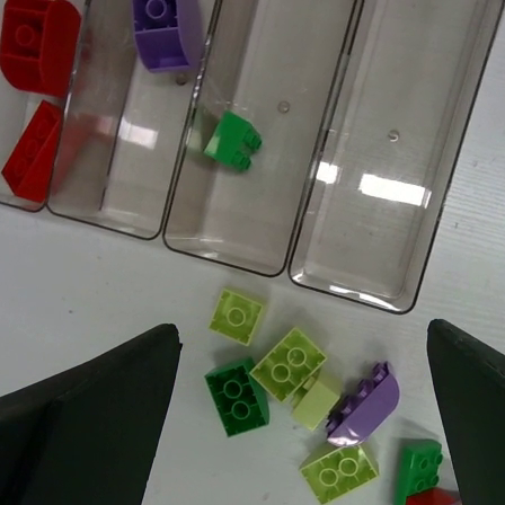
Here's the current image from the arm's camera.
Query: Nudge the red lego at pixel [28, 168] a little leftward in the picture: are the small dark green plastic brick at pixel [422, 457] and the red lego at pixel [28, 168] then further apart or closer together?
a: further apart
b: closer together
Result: a
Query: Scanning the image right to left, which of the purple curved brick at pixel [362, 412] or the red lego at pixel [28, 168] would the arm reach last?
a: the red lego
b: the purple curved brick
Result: a
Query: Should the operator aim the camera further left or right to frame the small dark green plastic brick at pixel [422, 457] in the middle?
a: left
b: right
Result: b
